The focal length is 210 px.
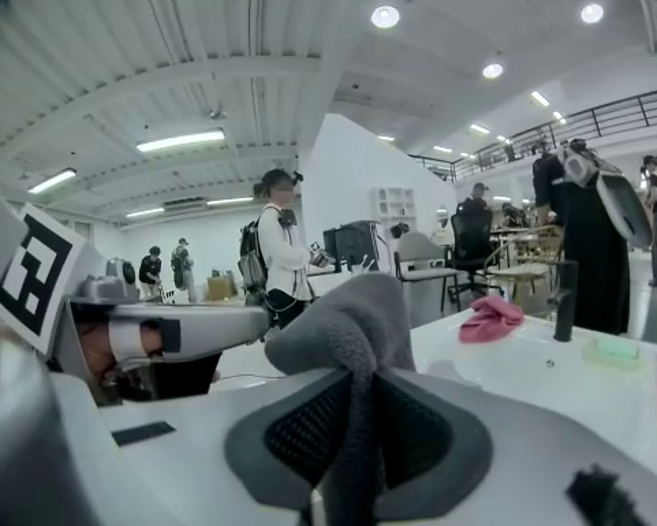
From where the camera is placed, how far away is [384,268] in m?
2.93

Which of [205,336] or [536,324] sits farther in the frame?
[536,324]

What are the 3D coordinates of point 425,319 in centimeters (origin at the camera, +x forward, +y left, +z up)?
(162.0, -83.3, -49.6)

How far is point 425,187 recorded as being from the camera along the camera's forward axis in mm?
4375

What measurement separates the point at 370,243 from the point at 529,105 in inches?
246.95

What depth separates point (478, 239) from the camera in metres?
1.91

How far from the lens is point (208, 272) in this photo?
501.2cm

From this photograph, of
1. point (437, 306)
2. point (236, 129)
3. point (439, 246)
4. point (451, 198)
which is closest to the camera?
point (439, 246)

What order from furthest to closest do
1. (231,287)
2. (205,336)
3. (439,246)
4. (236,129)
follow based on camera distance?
(231,287)
(236,129)
(439,246)
(205,336)

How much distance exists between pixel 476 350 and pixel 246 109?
10.293ft

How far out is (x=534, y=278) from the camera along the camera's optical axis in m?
0.80

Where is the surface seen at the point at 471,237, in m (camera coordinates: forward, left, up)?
(1.976, -1.620, 0.308)

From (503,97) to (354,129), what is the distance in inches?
183.69

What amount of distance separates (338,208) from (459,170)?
526.5cm

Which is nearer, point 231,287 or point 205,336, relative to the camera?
point 205,336

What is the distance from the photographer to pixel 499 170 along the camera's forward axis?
14.364 ft

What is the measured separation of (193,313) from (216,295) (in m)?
5.83

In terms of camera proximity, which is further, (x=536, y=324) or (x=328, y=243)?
(x=328, y=243)

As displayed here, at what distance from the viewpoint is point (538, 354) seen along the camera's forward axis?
0.27m

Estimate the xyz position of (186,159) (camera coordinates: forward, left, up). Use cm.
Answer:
(297.7, 240.0, 168.2)

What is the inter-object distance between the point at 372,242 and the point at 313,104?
188.1cm

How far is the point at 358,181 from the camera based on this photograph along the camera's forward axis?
3801 millimetres

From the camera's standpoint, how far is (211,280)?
201.79 inches
